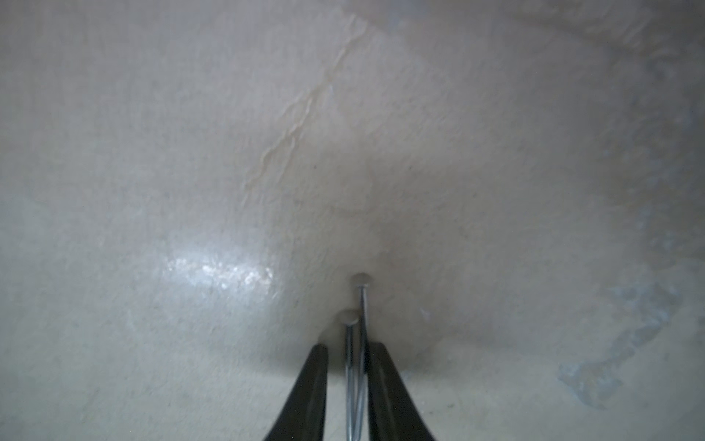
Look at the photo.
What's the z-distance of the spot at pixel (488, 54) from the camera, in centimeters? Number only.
7.5
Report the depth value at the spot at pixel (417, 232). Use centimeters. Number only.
8.7
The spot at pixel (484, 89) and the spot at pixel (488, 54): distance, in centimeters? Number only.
0.9
